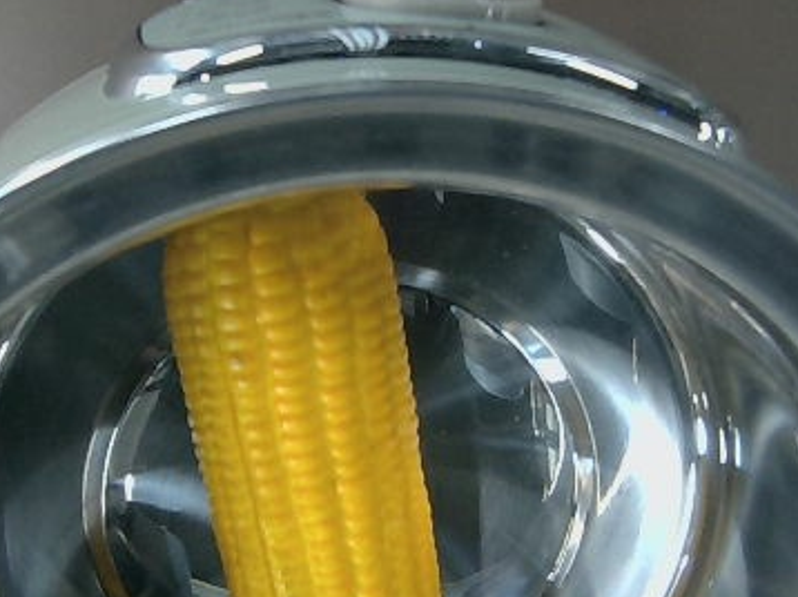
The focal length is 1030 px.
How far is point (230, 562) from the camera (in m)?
0.228
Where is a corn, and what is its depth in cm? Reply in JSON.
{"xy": [284, 306], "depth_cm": 19.8}
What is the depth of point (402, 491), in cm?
22.2
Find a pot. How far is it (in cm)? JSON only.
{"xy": [698, 428], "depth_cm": 25.5}
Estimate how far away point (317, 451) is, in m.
0.208
